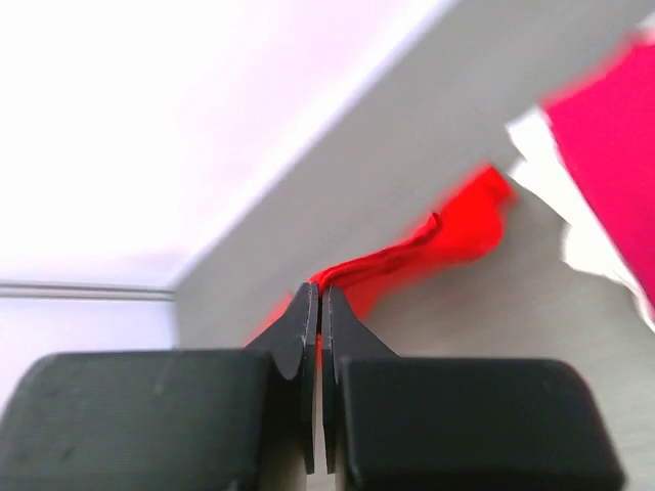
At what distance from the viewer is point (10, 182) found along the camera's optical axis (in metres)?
0.57

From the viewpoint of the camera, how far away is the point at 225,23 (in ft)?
1.48

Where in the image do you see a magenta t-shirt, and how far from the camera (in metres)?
(604, 122), 0.286 metres

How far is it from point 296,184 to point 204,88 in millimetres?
205

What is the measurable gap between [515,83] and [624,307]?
0.24 m

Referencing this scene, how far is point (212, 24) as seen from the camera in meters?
0.45

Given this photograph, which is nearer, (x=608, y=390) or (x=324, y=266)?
(x=608, y=390)

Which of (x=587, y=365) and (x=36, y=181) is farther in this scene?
(x=36, y=181)

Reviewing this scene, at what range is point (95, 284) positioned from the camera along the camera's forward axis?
0.90 metres

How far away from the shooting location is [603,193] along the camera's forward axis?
28.2 cm

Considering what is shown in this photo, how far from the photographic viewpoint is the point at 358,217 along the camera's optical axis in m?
0.54

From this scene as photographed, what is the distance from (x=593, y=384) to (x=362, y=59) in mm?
457

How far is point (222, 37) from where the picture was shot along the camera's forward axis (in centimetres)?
46.3

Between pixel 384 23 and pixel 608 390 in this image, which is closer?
pixel 608 390

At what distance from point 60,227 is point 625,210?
0.79 meters

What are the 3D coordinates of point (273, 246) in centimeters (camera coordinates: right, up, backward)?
(-9.4, -0.2, -68.2)

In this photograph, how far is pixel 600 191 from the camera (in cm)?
28.4

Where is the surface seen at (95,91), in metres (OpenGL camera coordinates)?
(-0.284, 0.187, -0.483)
